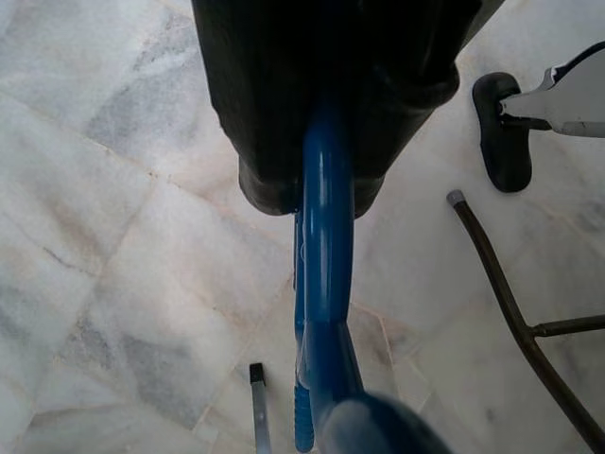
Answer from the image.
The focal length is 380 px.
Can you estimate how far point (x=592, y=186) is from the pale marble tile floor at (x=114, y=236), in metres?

0.813 metres.

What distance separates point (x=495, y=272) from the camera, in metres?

0.629 metres.

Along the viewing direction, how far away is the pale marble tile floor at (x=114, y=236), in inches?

24.9 inches.

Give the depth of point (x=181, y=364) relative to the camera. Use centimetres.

64.1 centimetres.

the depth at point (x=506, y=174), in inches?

24.5 inches.

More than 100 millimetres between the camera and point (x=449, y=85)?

Nope.

